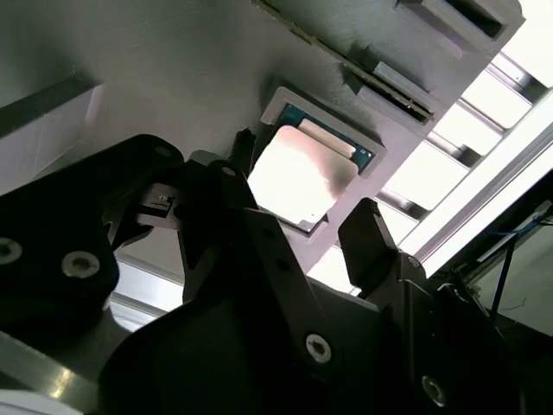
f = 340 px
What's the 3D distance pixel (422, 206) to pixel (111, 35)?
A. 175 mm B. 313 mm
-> A.
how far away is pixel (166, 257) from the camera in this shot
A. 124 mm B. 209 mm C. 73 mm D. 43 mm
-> B.
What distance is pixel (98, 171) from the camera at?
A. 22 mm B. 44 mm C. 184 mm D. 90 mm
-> D.
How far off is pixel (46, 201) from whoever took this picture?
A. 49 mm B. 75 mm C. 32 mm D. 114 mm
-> B.
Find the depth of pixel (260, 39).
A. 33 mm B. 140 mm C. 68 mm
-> B.
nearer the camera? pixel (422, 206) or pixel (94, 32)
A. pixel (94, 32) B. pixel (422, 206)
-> A.
